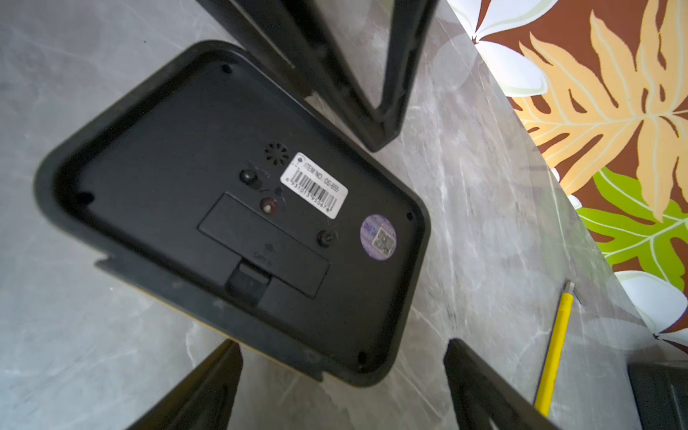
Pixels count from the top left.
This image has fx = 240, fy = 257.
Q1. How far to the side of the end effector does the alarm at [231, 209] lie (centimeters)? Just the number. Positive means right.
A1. -4.7

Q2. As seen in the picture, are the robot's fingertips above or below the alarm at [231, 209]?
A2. below

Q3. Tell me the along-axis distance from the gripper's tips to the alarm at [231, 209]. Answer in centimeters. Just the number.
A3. 2.8

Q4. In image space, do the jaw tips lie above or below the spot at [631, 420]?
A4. above

